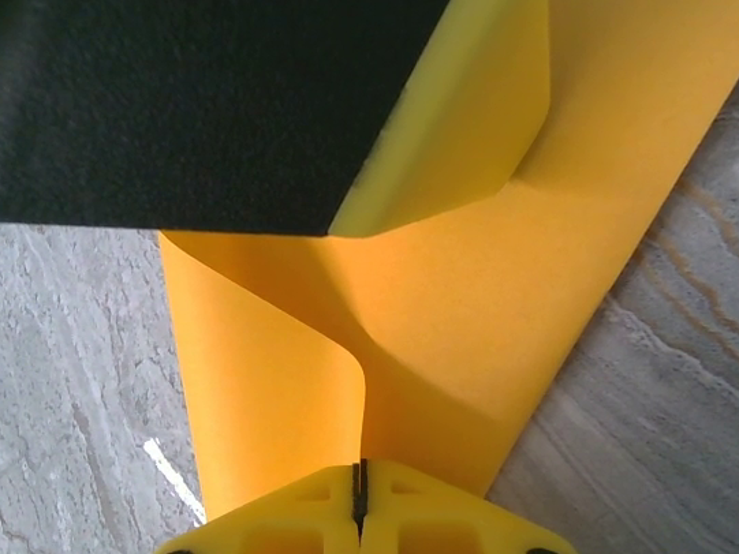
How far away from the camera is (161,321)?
0.454ft

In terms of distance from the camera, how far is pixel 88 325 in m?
0.156

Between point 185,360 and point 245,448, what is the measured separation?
25 millimetres

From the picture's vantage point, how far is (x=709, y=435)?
0.076 metres

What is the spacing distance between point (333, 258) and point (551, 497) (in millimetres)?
57

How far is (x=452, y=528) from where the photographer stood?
7.0 centimetres

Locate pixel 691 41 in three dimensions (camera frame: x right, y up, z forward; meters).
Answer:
(0.046, 0.033, 0.077)

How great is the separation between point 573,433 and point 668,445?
13 mm

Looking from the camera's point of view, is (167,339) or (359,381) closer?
(359,381)

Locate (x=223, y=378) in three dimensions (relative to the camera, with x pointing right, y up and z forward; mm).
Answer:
(-30, -21, 110)

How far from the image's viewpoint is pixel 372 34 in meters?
0.048

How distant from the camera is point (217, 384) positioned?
11.1 centimetres

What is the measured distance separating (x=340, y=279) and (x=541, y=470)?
49 mm

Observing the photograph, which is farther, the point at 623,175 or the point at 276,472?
the point at 276,472

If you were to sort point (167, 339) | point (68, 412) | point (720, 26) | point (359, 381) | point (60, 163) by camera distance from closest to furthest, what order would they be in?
point (60, 163), point (720, 26), point (359, 381), point (167, 339), point (68, 412)

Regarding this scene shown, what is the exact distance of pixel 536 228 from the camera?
8.6 cm

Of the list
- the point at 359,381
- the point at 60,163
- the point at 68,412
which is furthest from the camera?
the point at 68,412

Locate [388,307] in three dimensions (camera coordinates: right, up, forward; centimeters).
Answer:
(0.3, -0.6, 9.8)

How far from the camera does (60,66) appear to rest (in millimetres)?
42

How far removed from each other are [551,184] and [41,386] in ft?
0.544

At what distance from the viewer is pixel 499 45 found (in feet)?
0.182

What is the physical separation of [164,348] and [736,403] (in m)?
0.122

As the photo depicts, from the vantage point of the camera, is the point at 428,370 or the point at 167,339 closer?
the point at 428,370
